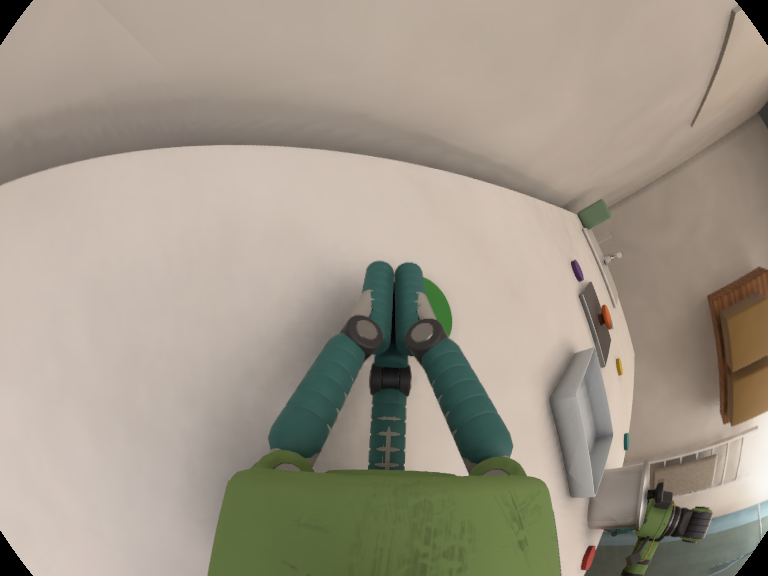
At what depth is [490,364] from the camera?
20.4cm

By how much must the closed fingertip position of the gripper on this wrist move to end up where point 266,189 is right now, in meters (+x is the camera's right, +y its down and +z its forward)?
(-0.076, -0.061, 0.018)

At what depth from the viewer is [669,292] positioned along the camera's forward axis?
3.620ft

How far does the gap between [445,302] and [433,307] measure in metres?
0.01

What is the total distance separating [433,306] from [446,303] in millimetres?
14

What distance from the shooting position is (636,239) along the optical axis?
49.43 inches

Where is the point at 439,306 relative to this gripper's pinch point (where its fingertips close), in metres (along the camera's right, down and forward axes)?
(0.032, 0.011, 0.049)

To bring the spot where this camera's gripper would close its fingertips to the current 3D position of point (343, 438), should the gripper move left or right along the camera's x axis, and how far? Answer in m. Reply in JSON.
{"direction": "left", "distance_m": 0.025}

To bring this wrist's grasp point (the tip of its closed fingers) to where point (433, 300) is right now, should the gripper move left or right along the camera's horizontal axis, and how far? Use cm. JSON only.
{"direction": "right", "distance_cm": 2.8}

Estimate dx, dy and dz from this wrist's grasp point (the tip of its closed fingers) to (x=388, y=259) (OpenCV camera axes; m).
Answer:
(-0.002, -0.020, 0.052)

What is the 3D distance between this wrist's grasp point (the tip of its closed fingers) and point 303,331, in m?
0.05

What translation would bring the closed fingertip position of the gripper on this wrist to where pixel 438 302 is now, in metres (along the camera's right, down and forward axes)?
(0.032, 0.008, 0.049)

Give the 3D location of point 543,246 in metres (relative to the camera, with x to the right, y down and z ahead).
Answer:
(0.263, -0.068, 0.395)

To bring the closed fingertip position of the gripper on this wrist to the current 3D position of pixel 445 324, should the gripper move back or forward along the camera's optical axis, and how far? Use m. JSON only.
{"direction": "forward", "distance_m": 0.045}

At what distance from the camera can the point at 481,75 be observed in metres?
0.21

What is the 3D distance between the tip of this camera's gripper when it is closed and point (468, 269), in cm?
12.6

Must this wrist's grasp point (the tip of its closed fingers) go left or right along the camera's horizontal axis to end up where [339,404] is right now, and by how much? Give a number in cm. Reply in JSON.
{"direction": "left", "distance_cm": 1.7}

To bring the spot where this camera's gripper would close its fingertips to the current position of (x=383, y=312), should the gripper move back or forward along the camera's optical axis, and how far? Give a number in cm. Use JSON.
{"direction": "back", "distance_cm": 2.6}

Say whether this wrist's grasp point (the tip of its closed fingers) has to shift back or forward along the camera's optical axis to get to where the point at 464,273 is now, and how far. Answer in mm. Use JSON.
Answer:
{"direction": "forward", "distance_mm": 97}

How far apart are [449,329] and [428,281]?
35mm
